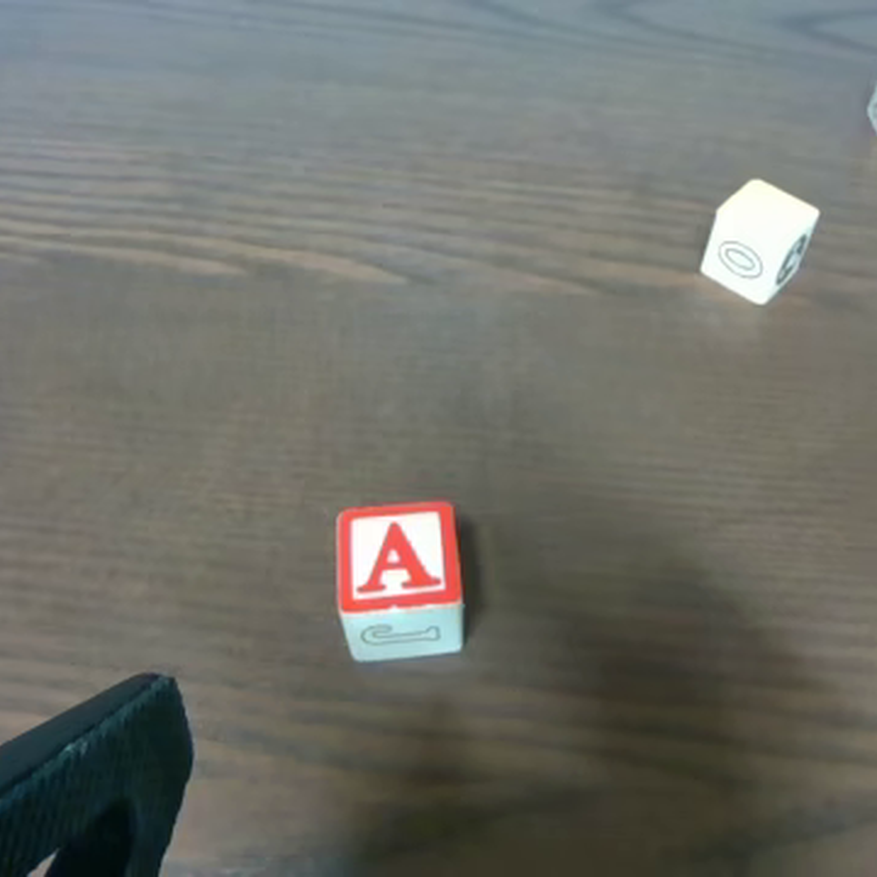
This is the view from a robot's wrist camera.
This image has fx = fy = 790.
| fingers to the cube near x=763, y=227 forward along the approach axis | 22.5 centimetres |
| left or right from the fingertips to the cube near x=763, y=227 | right |
